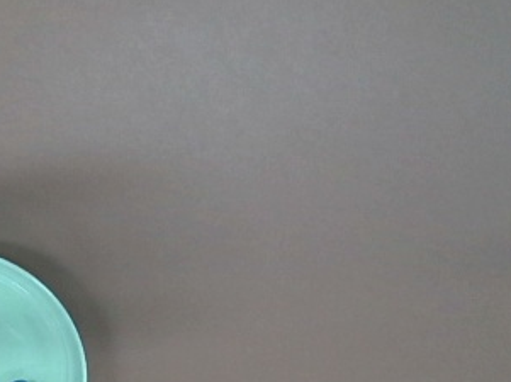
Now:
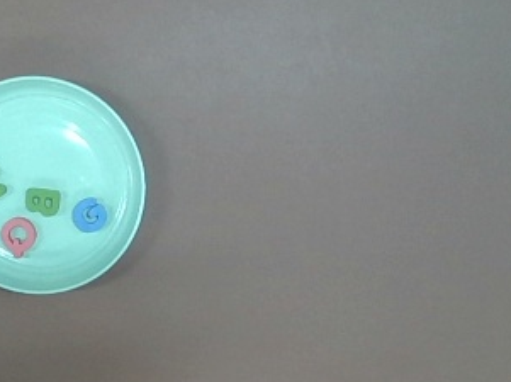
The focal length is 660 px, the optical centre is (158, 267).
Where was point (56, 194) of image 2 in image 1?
out of view
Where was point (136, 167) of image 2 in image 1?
[75, 350]
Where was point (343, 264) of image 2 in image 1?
out of view
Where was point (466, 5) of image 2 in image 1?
[468, 146]
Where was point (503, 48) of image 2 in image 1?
[510, 194]
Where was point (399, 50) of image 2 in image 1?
[391, 198]
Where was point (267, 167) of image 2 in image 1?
[234, 337]
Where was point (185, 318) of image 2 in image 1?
out of view
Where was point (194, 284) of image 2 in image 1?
out of view
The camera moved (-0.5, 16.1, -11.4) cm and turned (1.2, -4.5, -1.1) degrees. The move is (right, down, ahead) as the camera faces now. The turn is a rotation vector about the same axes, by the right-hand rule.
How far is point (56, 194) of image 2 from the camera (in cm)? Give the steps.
In image 1: out of view, so can't triangulate
Depth: about 62.0 cm
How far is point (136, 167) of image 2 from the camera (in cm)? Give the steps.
In image 1: (75, 350)
Lens distortion: small
Without the rotation = (75, 350) rotated by (-1.2, 4.5, 1.1) degrees = (125, 362)
Disparity in y = 362 - 167 = 195 px
Pixels from centre = 362 - 267 = 95 px
Depth = (focal length * move down - pixels from centre * move ahead) / disparity = (660 * 16.1 - 95 * (-11.4)) / 195 = (10626 - (-1083)) / 195 = 11709 / 195 = 60.0 cm
